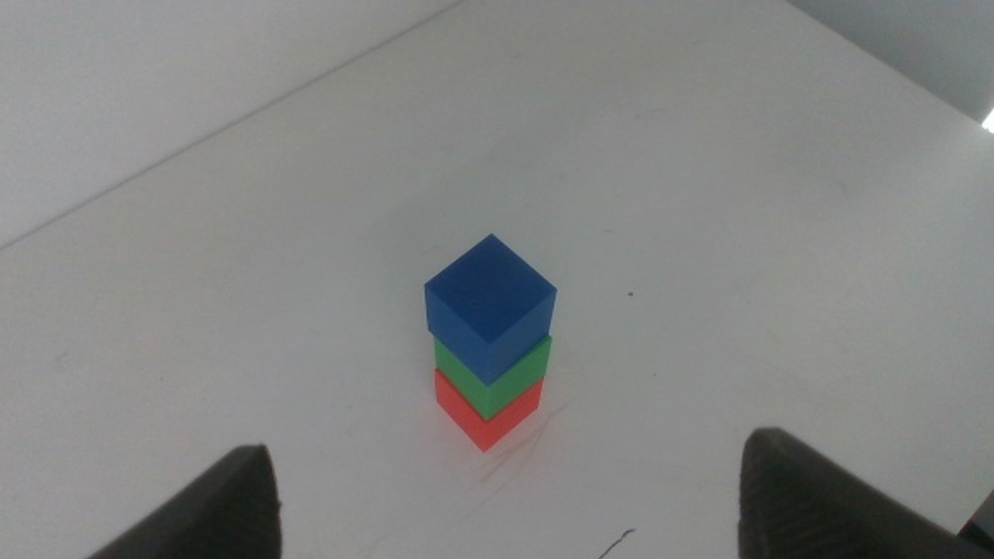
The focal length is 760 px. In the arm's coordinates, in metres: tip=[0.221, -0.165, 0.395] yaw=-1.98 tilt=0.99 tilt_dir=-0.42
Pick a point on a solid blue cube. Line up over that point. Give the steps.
Solid blue cube: at (487, 294)
Spot straight below the gripper: below the picture
Gap right in the picture ≈ -0.005 m
Gap up in the picture ≈ 0.187 m
Picture right, in the arm's axes = (cos(yaw), sin(yaw)) = (cos(-1.98), sin(-1.98)) = (-0.398, -0.917)
Picture up, in the arm's axes = (-sin(yaw), cos(yaw)) = (0.917, -0.398)
Move = gap right * picture right + gap up * picture up = -0.005 * (-0.398, -0.917) + 0.187 * (0.917, -0.398) = (0.173, -0.070) m
Target = tip + move = (0.221, -0.165) + (0.173, -0.070) = (0.394, -0.235) m
Distance to move = sqrt(0.173^2 + (-0.070)^2) = 0.187 m
Lined up before moving (within 0.02 m)? 0.187 >= 0.02, so no
